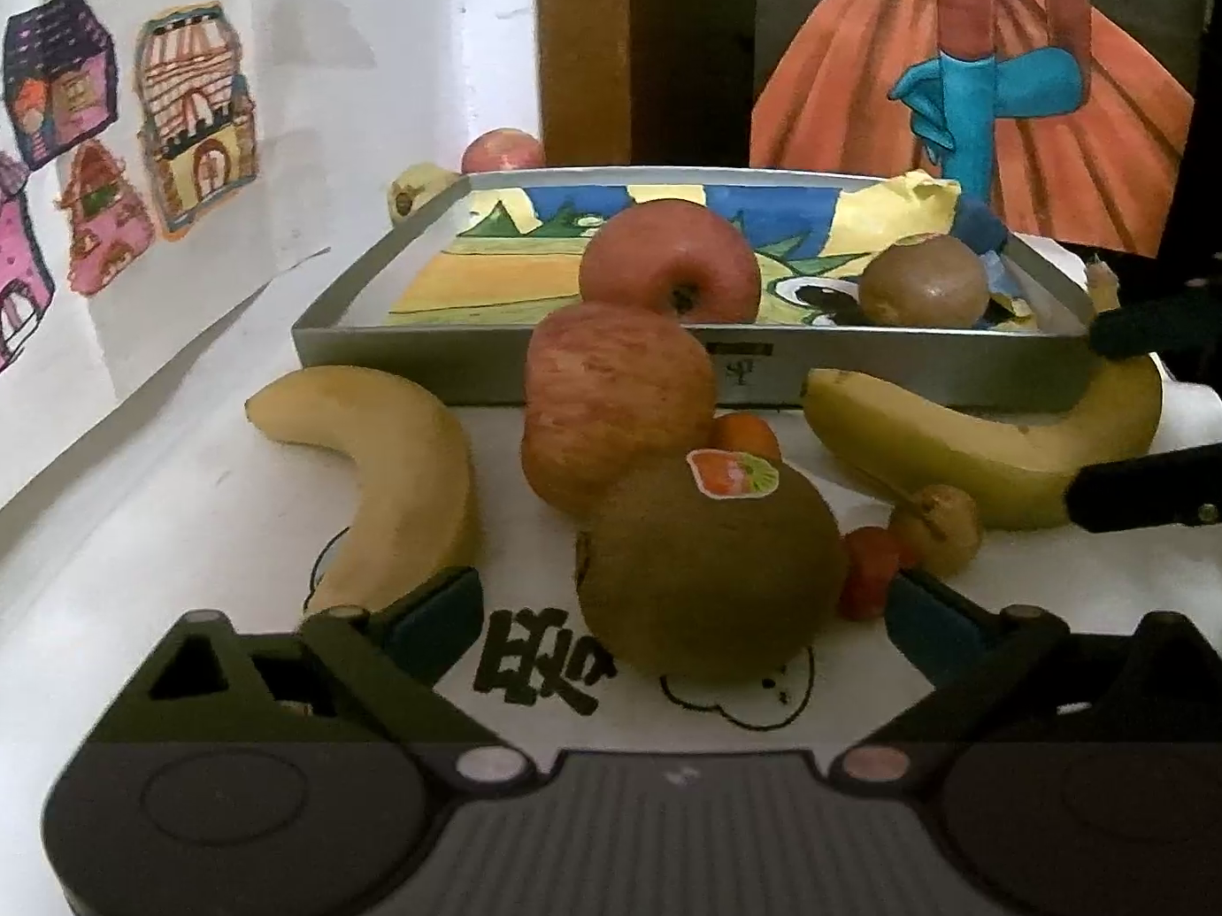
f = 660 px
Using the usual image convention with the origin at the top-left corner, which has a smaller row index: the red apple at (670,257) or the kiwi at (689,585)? The red apple.
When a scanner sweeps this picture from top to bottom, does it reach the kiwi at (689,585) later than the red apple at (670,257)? Yes.
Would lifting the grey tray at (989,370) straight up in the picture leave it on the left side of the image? No.
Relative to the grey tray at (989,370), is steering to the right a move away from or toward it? Toward.
